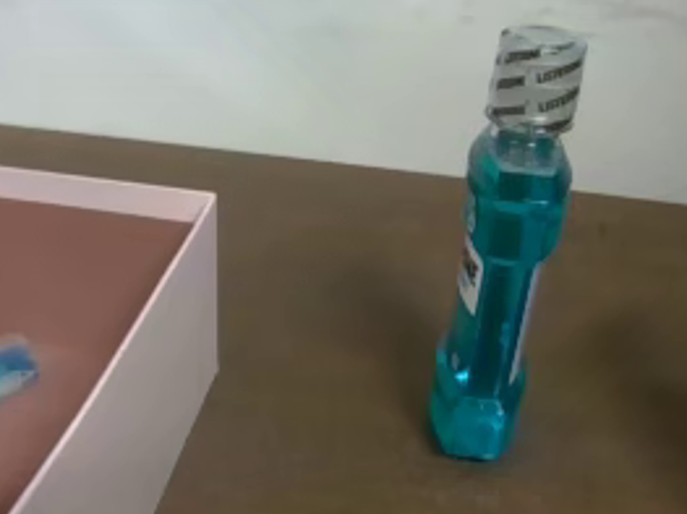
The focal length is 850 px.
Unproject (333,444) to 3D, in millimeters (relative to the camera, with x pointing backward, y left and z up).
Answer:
(-364, 4, -80)

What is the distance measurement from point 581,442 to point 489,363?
0.073m

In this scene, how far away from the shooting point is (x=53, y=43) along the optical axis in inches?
24.32

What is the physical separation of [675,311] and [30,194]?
1.149ft

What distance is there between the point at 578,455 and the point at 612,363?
0.079 metres

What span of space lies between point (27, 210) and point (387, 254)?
0.723 ft

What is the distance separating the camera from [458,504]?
33.7 cm

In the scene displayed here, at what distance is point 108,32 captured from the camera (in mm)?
609

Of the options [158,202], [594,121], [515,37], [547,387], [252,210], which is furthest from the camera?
[594,121]

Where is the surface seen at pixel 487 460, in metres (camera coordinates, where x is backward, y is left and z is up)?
(-0.361, -0.062, -0.087)

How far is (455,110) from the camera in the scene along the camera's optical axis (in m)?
0.603

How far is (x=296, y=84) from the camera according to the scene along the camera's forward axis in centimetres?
60.9

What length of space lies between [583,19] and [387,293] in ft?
0.789

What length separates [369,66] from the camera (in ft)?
1.954

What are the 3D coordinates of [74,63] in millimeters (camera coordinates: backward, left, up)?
(-624, 196, 142)

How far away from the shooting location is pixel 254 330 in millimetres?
436

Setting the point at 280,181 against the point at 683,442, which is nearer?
the point at 683,442

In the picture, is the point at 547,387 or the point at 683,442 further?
the point at 547,387

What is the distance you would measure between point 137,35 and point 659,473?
452 mm

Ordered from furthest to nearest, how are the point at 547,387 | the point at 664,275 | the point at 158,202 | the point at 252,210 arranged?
the point at 252,210
the point at 664,275
the point at 547,387
the point at 158,202

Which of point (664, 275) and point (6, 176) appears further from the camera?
point (664, 275)

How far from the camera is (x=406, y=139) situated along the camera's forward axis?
2.028 ft

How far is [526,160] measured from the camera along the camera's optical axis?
298mm
